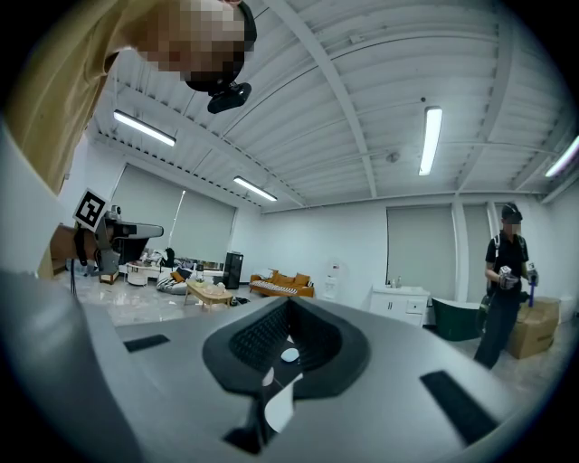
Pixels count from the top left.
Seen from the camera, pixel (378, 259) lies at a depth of 246 cm.
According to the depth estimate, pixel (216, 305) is 224 cm from the camera.
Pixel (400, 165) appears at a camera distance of 177 cm.
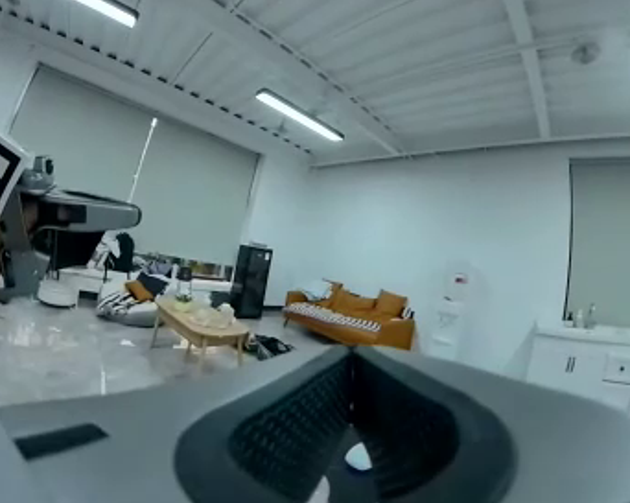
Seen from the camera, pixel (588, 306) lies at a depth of 190 cm.
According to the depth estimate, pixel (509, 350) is 236 cm from the camera.
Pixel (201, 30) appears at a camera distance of 195 cm.
